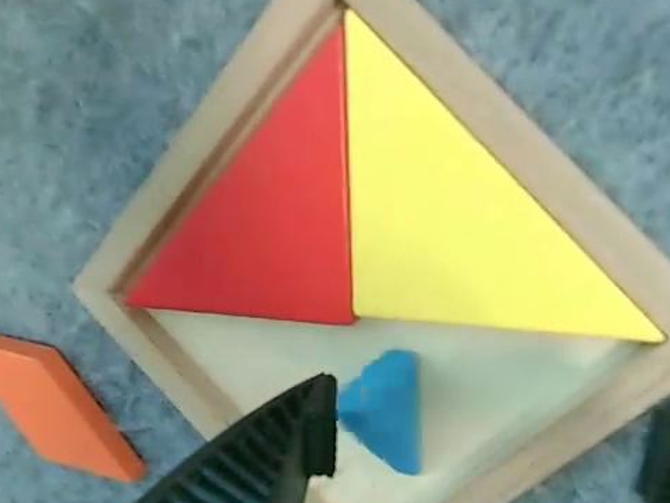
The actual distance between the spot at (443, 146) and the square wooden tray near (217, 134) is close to 55 mm.
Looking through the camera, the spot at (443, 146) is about 133 mm away.
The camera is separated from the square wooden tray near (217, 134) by 154 mm.
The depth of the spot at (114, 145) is 179 mm.
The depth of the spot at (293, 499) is 101 mm.
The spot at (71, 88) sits 181 mm from the camera.
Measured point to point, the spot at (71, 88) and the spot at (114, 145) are 20 mm apart.
